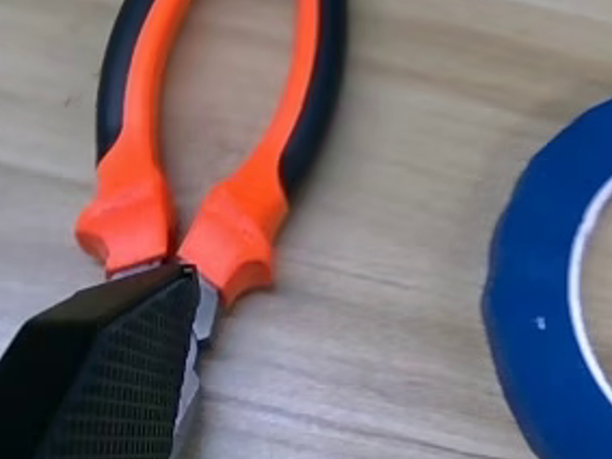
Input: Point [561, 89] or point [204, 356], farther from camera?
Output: Point [561, 89]
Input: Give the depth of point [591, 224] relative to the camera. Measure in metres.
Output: 0.205 m
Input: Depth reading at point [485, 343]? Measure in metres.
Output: 0.194 m
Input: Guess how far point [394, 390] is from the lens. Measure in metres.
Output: 0.188 m
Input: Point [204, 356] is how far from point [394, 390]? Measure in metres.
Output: 0.042 m
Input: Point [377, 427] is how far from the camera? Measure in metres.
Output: 0.185 m
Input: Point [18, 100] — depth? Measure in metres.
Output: 0.208 m
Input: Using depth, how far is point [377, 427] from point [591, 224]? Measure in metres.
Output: 0.073 m
